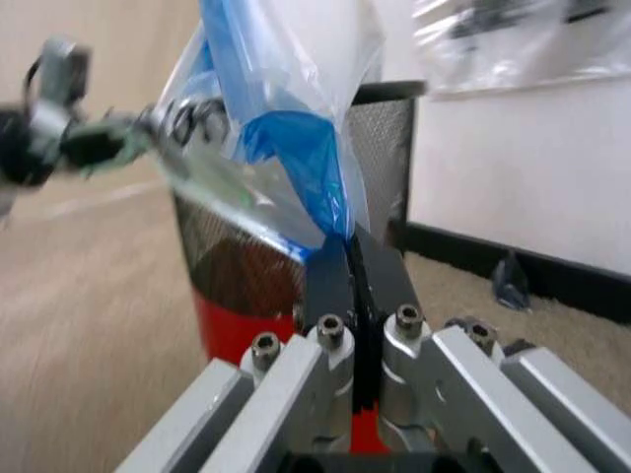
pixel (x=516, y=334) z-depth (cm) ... 42.1
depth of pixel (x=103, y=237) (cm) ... 113.8
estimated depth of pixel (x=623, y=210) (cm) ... 37.0
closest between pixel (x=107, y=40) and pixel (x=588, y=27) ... pixel (x=588, y=27)
